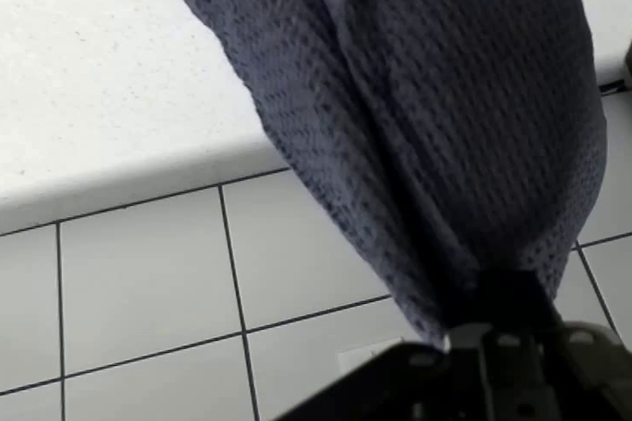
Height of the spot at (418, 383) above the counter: 438 mm
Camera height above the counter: 463 mm
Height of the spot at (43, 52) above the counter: 0 mm
